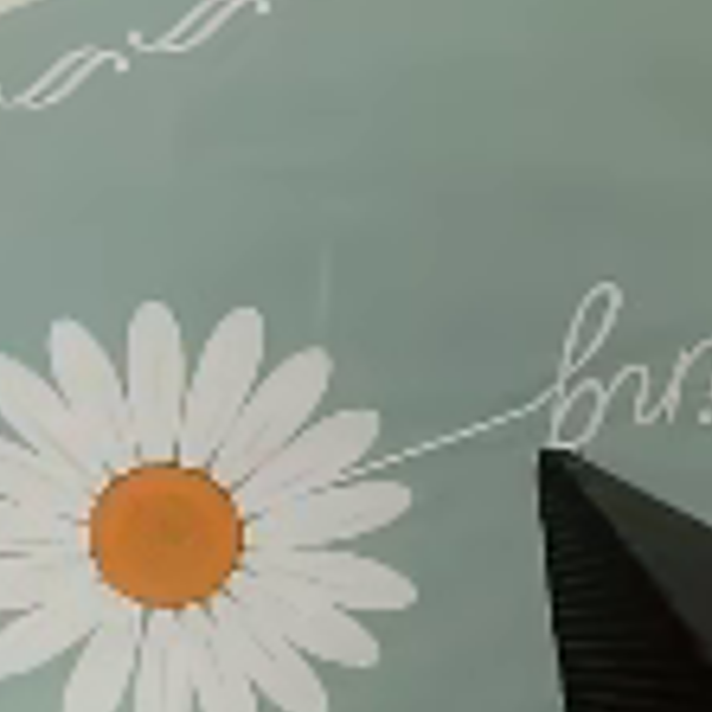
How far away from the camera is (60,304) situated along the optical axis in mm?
361

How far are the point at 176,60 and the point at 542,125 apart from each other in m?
0.08

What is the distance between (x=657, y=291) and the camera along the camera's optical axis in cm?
36.3

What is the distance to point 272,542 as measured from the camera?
1.243 feet

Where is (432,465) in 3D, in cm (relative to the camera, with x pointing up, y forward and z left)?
(-2.6, 37.5, -1.8)

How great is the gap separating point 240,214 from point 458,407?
69 millimetres

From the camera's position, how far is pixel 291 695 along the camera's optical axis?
0.39 metres

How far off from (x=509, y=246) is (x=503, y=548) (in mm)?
75

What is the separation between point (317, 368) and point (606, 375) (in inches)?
2.68

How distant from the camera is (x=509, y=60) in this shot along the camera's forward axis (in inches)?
13.67

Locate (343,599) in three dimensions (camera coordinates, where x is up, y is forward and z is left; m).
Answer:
(-0.060, 0.384, 0.003)

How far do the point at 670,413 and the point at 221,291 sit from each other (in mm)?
110

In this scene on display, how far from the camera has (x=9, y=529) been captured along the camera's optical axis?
376 millimetres

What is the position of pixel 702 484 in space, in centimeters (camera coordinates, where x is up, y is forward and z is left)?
(-3.1, 37.7, -8.3)

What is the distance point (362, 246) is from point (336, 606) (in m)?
0.09

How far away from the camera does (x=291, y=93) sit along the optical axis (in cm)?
34.8

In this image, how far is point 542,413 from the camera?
0.37 m

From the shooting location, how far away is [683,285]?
1.192ft
